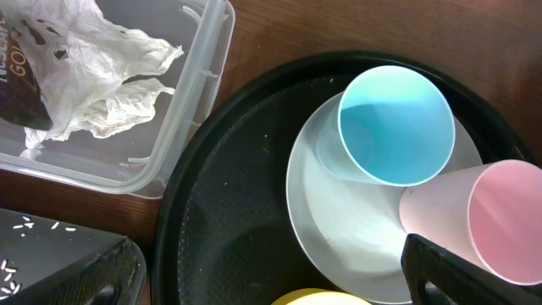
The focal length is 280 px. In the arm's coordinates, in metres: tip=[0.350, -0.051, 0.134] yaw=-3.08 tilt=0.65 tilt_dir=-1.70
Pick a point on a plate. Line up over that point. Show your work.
Plate: pixel (351, 234)
Where the gripper would land: (246, 223)
Offset right in the image: about 0.093 m
Offset up in the image: about -0.010 m
Image right, in the arm's axes = (cos(yaw), sin(yaw)) = (cos(-3.08), sin(-3.08)) = (-0.998, -0.062)
Image up, in the arm's axes = (-sin(yaw), cos(yaw)) = (0.062, -0.998)
Move = offset right * image right + offset up * image up = 0.093 * (-0.998, -0.062) + (-0.010) * (0.062, -0.998) = (-0.093, 0.004) m
Target = tip + move = (0.350, -0.051) + (-0.093, 0.004) = (0.257, -0.047) m
Length of the move = sqrt((-0.093)^2 + 0.004^2) = 0.093 m
Lined up before moving (within 0.02 m)? 0.093 >= 0.02, so no
